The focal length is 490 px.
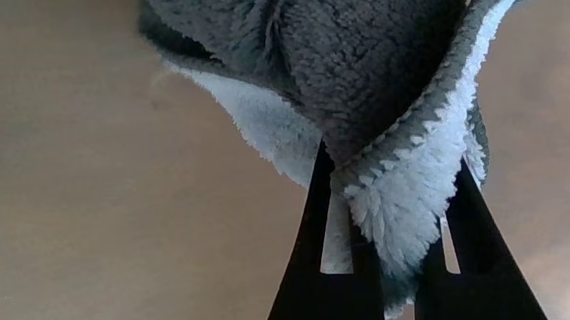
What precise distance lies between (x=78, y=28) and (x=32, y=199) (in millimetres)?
72

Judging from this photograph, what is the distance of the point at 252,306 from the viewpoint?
0.925 feet

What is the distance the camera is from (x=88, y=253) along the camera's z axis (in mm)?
222

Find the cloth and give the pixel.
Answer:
[327,6]

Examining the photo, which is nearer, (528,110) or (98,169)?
(98,169)

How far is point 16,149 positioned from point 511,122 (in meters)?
0.25

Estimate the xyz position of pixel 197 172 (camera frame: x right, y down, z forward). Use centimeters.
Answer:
(-3.7, 0.6, 21.8)

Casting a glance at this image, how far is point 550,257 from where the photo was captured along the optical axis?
393 mm

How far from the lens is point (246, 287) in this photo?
0.891 feet

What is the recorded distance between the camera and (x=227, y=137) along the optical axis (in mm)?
215

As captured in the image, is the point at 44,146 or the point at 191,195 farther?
the point at 191,195

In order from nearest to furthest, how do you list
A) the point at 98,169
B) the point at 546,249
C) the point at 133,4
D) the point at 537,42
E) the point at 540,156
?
the point at 133,4, the point at 98,169, the point at 537,42, the point at 540,156, the point at 546,249

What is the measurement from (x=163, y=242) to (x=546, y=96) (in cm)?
22.6

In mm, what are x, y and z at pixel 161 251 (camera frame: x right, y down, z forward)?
(-56, 42, 236)

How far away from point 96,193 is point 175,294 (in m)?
0.07

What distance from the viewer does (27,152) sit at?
187mm

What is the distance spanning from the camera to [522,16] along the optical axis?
0.24 m

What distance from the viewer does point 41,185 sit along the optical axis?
19.6 cm
